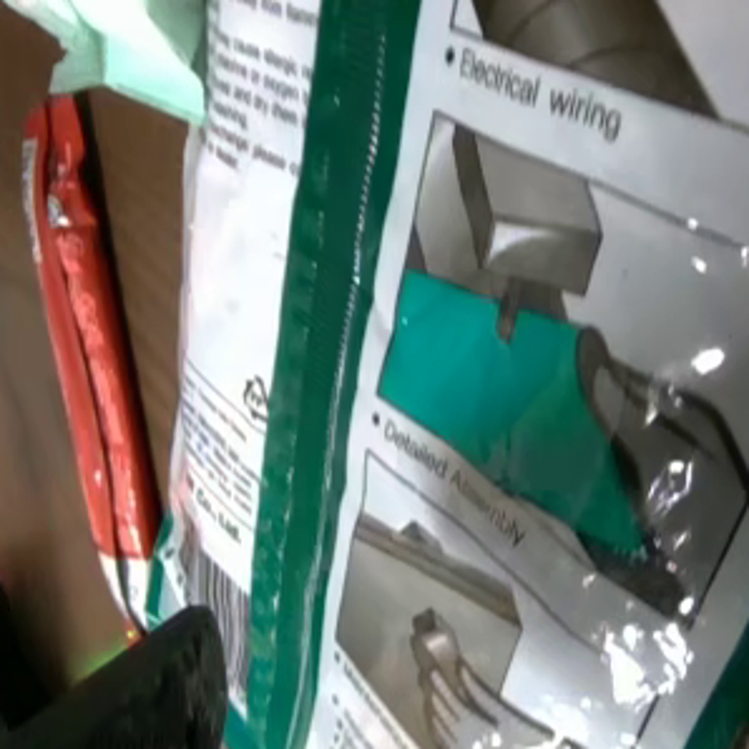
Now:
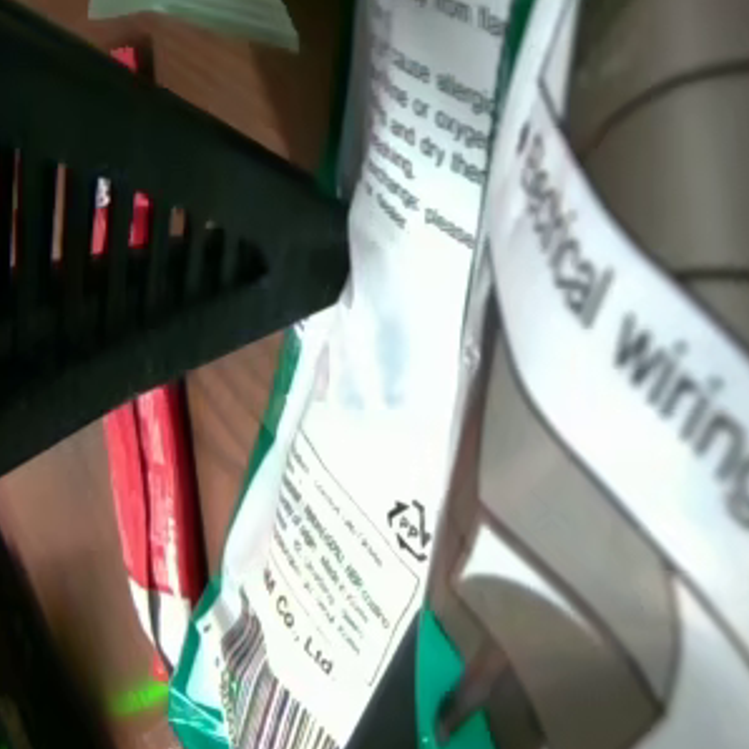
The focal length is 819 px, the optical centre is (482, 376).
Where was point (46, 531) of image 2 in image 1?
[6, 519]
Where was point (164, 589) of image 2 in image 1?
[132, 554]
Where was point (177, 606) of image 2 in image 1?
[142, 563]
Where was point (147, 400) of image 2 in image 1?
[104, 388]
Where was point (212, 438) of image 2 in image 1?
[163, 423]
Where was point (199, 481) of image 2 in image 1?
[153, 459]
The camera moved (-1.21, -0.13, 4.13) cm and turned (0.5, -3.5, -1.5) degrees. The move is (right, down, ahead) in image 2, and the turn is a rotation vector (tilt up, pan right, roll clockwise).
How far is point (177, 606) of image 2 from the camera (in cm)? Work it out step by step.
Match in image 1: (142, 563)
Lens distortion: small
Corrected for the turn = (142, 563) rotated by (-0.5, 3.5, 1.5) degrees = (194, 558)
Disparity in y = 558 − 606 = -48 px
Pixels from centre = 558 − 376 = 182 px
Depth = (focal length × move down − pixels from centre × move ahead) / disparity = (819 × (-0.13) − 182 × 4.13) / (-48) = (-106.47 − 751.66) / (-48) = -858.13 / (-48) = 17.9 cm
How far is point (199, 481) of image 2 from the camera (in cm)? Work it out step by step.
Match in image 1: (153, 459)
Lens distortion: small
Corrected for the turn = (153, 459) rotated by (-0.5, 3.5, 1.5) degrees = (207, 456)
Disparity in y = 456 − 481 = -25 px
Pixels from centre = 456 − 376 = 80 px
Depth = (focal length × move down − pixels from centre × move ahead) / disparity = (819 × (-0.13) − 80 × 4.13) / (-25) = (-106.47 − 330.4) / (-25) = -436.87 / (-25) = 17.5 cm
